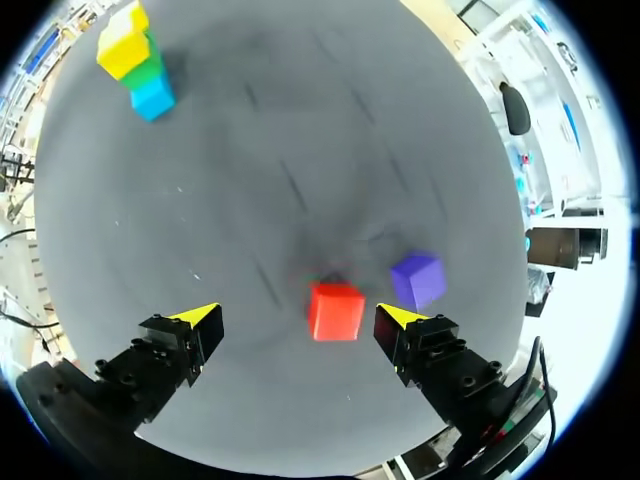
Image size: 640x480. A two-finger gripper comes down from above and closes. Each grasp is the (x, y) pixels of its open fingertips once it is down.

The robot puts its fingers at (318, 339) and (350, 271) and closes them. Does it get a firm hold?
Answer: Yes

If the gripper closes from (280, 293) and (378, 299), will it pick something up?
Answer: Yes

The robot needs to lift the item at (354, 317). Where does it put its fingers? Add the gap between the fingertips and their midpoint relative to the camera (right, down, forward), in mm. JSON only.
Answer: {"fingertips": [[294, 304], [364, 307]], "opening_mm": 53, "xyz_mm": [17, 52, 144]}

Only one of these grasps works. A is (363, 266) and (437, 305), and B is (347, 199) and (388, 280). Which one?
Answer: A

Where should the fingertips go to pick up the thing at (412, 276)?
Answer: [[367, 283], [446, 275]]

